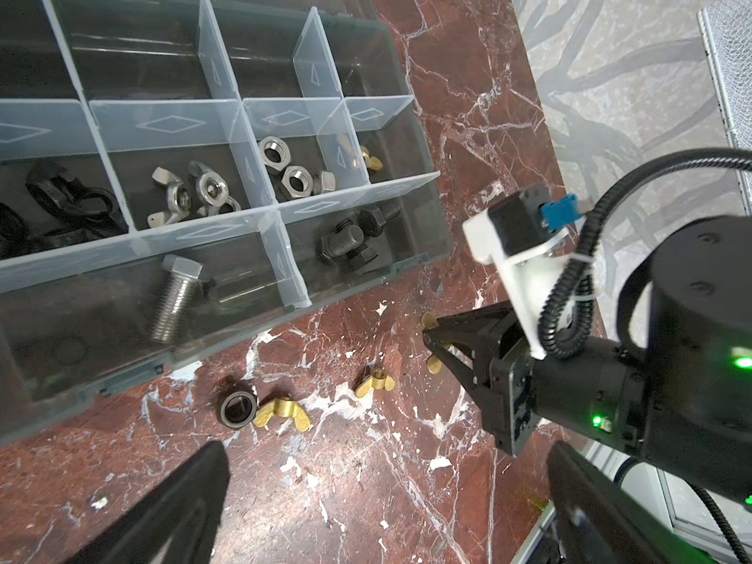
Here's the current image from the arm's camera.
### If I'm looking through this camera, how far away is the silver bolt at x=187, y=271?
~19.4 centimetres

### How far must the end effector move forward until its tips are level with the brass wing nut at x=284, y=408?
~10.6 centimetres

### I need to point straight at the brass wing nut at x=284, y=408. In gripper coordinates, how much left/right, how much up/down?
left 7.5 centimetres; down 9.2 centimetres

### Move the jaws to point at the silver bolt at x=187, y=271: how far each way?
left 12.3 centimetres; up 0.5 centimetres

